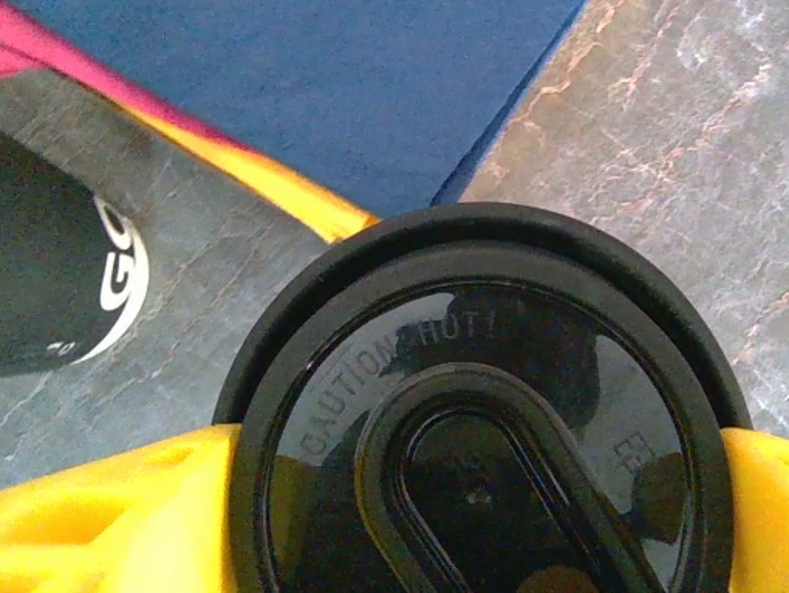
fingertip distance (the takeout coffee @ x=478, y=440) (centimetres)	1.2
